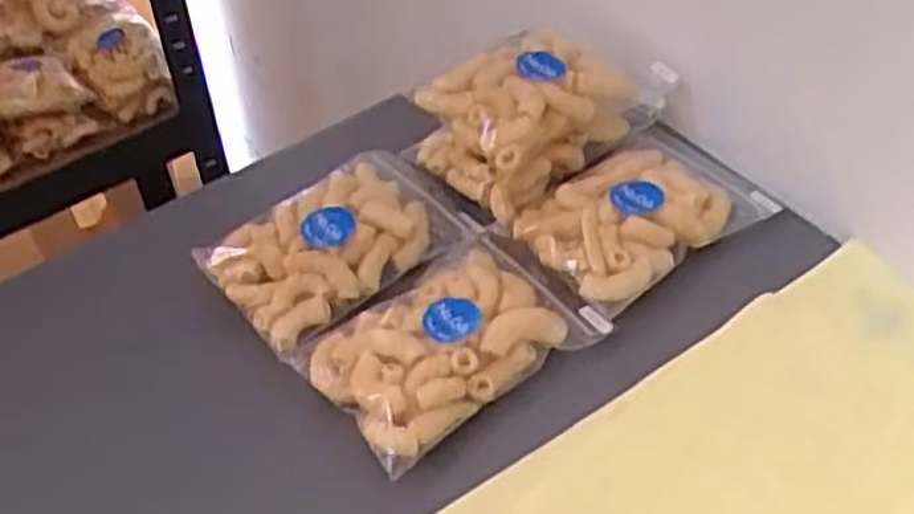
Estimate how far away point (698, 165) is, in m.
0.526
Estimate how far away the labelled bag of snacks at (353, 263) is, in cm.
53.3
